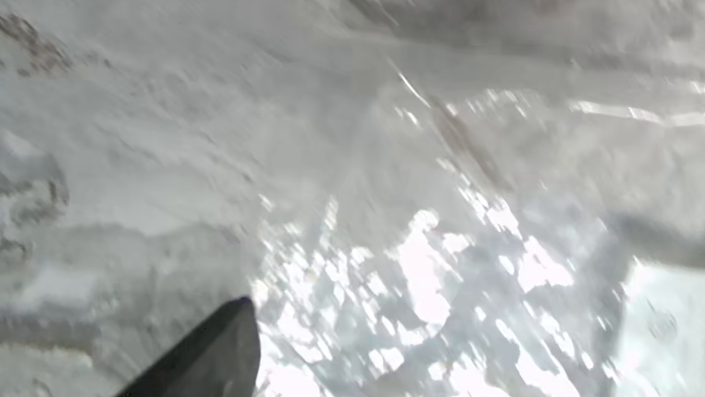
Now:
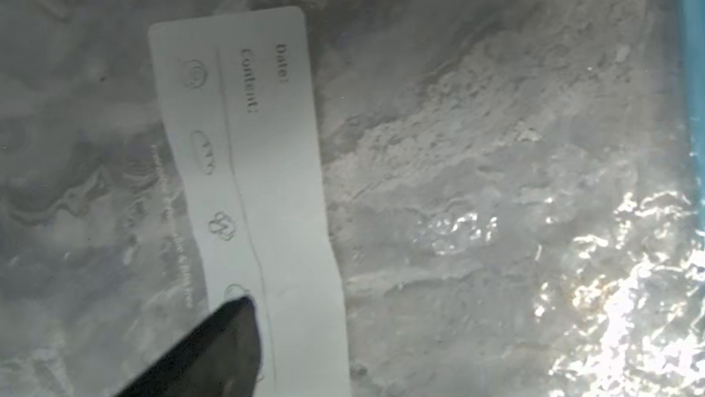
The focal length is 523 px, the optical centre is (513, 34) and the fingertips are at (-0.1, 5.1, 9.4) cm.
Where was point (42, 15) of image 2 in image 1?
[469, 191]
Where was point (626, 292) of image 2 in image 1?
out of view
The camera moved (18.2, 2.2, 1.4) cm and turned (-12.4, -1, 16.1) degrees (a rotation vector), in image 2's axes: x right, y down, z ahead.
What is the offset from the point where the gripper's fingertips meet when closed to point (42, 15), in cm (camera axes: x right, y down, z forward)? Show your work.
Match in image 1: (469, 191)
Lens distortion: small
Without the rotation = (469, 191) rotated by (12.4, 1, -16.1) degrees = (508, 79)
Disparity in x = 508 - 42 = 466 px
Pixels from centre = 508 - 513 = -5 px
Depth = (focal length * move right - pixels from centre * move ahead) / disparity = (523 * 18.2 - (-5) * 1.4) / 466 = (9518.6 - (-7)) / 466 = 9525.6 / 466 = 20.4 cm
Right of the camera = (x - centre x) * depth / focal length = (42 - 513) * 20.4 / 523 = -18.4 cm
Down from the camera = (y - centre y) * depth / focal length = (15 - 34) * 20.4 / 523 = -0.7 cm
Offset = (right, down, depth) - fingertips = (-18.4, -0.7, 20.4) - (-0.1, 5.1, 9.4) = (-18.3, -5.8, 11.0) cm
Would the fingertips close on that exact spot? no
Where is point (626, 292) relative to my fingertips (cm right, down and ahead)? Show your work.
Match in image 1: out of view, so can't triangulate
Depth ≈ 17.6 cm
Right of the camera ≈ 3.8 cm
Down from the camera ≈ 8.2 cm
Offset = (right, down, depth) - fingertips = (3.8, 8.2, 17.6) - (-0.1, 5.1, 9.4) = (3.9, 3.1, 8.2) cm
Would the fingertips close on that exact spot? no
